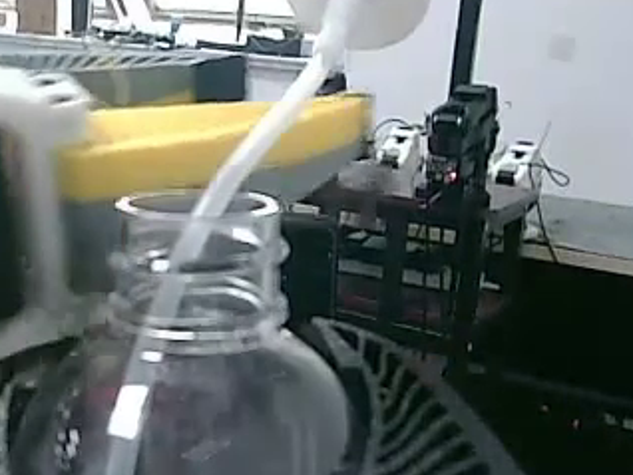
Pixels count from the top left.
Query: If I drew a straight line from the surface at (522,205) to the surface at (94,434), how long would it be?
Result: about 1.60 m
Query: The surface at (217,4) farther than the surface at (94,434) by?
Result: about 2.60 m
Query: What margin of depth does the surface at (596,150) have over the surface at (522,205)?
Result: about 0.38 m
